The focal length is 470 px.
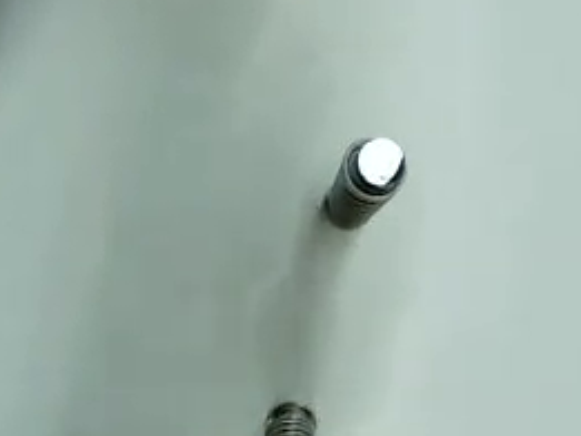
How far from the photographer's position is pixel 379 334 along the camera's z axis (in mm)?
162

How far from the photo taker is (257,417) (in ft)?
0.515

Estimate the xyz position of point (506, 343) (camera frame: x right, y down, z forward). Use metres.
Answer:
(0.083, 0.048, 0.162)

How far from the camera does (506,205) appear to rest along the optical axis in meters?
0.170

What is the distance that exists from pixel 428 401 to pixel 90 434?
12.9 cm

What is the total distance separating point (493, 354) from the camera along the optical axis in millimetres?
162

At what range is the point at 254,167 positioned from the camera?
0.170 metres

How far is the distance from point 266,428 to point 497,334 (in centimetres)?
9.2

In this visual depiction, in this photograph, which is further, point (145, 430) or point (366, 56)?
point (366, 56)

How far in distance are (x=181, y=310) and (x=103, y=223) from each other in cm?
4.4

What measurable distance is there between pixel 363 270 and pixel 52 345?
0.121 m

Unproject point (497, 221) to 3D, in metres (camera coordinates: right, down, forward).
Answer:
(0.080, 0.001, 0.169)

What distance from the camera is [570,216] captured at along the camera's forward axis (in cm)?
17.0

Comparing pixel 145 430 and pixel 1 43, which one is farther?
pixel 1 43

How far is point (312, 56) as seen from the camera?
177 mm

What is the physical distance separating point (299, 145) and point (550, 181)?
10.4 centimetres

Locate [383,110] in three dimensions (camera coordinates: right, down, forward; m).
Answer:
(0.036, -0.041, 0.175)

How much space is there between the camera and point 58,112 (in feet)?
0.565

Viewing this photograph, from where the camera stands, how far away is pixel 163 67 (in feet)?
0.576
